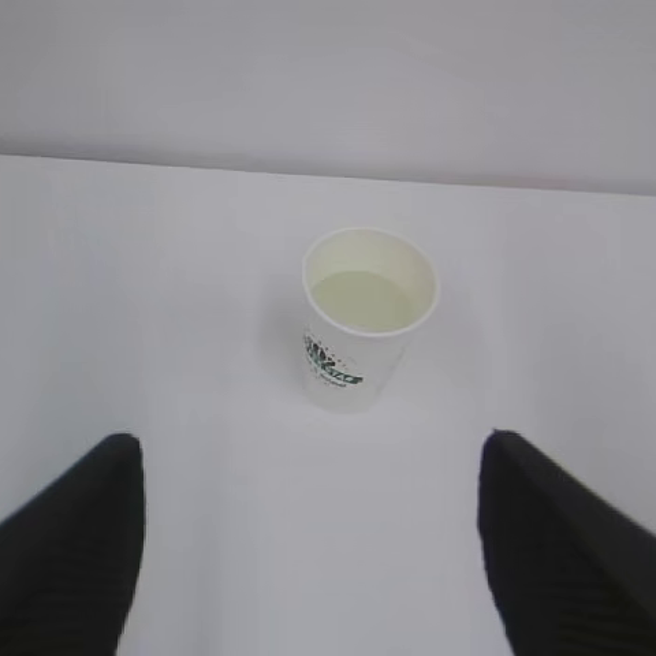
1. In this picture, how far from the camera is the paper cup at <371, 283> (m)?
Approximately 0.448 m.
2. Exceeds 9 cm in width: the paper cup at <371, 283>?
no
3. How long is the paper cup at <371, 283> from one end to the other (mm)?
Best guess, 117 mm.
